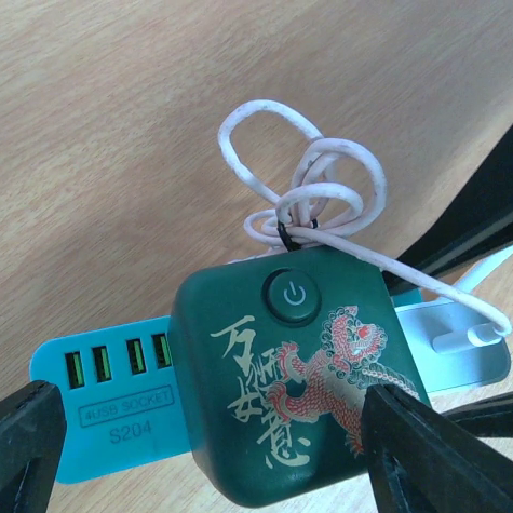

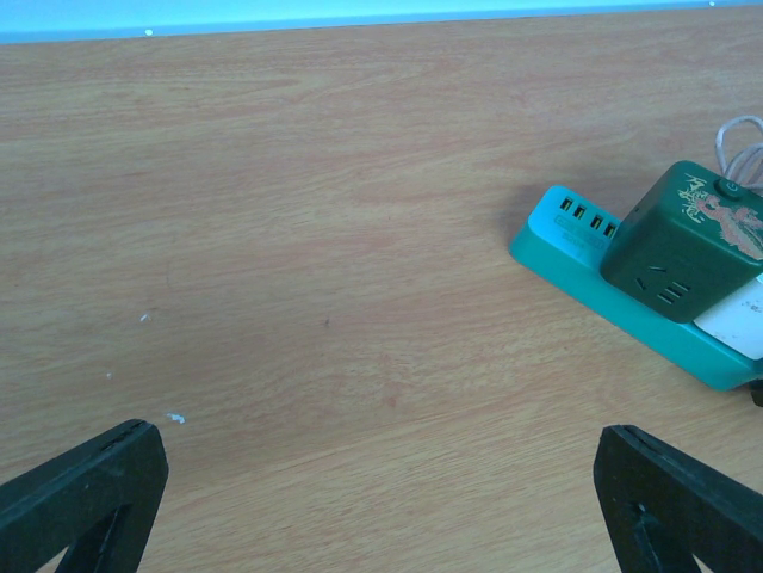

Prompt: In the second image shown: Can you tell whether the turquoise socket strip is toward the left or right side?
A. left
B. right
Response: B

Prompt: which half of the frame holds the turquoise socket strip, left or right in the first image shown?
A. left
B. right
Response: A

